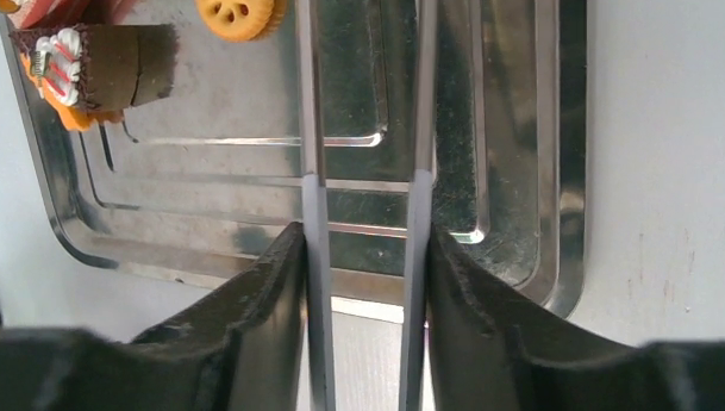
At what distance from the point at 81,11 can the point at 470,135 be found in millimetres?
241

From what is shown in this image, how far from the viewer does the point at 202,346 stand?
2.63 inches

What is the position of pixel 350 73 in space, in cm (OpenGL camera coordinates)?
(-0.5, 6.1, -23.3)

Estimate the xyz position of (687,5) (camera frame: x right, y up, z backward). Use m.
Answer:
(0.111, 0.068, -0.167)

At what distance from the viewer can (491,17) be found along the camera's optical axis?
197 mm

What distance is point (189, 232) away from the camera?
1.036 ft

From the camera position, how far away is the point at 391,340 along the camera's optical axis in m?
0.27

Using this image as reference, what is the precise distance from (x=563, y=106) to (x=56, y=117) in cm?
31.7

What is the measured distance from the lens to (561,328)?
78 millimetres

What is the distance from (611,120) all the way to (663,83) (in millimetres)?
21

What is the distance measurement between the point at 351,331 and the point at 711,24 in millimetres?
213

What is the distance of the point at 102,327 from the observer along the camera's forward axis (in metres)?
0.39

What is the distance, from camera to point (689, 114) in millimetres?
177

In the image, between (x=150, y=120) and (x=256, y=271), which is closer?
(x=256, y=271)

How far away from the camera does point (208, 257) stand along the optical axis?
12.35 inches

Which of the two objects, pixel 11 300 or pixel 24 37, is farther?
pixel 11 300

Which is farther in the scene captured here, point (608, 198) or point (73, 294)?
point (73, 294)
